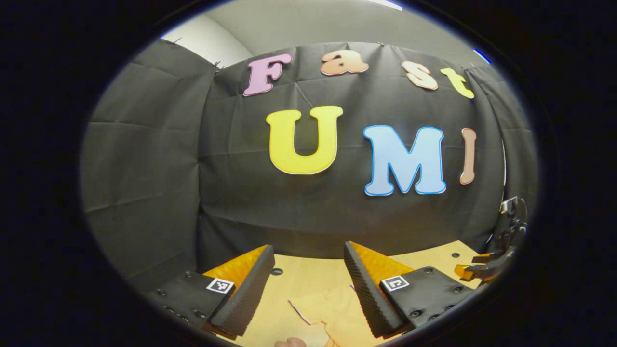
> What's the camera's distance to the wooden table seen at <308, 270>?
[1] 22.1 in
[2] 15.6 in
[1]
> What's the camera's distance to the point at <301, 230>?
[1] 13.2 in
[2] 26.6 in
[2]
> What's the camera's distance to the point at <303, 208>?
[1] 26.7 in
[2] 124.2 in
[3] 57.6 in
[1]
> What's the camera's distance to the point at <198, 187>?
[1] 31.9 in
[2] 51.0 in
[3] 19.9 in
[1]
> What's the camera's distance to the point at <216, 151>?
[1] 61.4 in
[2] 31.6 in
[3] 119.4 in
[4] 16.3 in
[2]
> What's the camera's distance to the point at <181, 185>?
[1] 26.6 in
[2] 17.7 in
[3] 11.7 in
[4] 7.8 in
[1]
